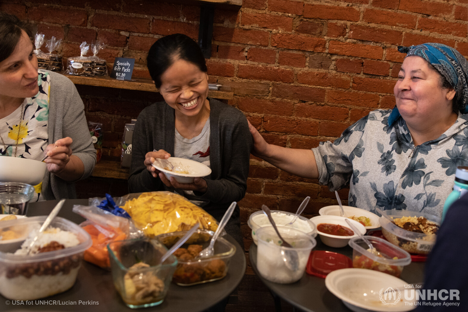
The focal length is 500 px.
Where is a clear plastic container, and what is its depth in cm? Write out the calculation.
Position in the image: (200, 265)
Edge pixels: (156, 238), (229, 263)
Span in the image = sqrt((229 - 156)^2 + (263 - 238)^2) = 77 px
True span: about 15.4 cm
Depth = focal length * true span / span in the image = 500 * 15.4 / 77 = 100.0 cm
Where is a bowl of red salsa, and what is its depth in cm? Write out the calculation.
Position in the image: (336, 230)
Edge pixels: (310, 220), (364, 233)
Span in the image = sqrt((364 - 310)^2 + (233 - 220)^2) = 56 px
True span: about 13.6 cm
Depth = focal length * true span / span in the image = 500 * 13.6 / 56 = 121.4 cm
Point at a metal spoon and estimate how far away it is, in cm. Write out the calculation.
Position in the image: (287, 254)
Edge pixels: (263, 204), (296, 270)
Span in the image = sqrt((296 - 263)^2 + (270 - 204)^2) = 74 px
True span: about 14.7 cm
Depth = focal length * true span / span in the image = 500 * 14.7 / 74 = 99.3 cm
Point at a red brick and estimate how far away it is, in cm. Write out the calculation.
Position in the image: (58, 15)
Edge pixels: (27, 12), (87, 18)
Span in the image = sqrt((87 - 27)^2 + (18 - 12)^2) = 60 px
True span: about 23.3 cm
Depth = focal length * true span / span in the image = 500 * 23.3 / 60 = 194.2 cm
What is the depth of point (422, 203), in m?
1.517
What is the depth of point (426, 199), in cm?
151.1
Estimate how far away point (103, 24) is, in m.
1.974
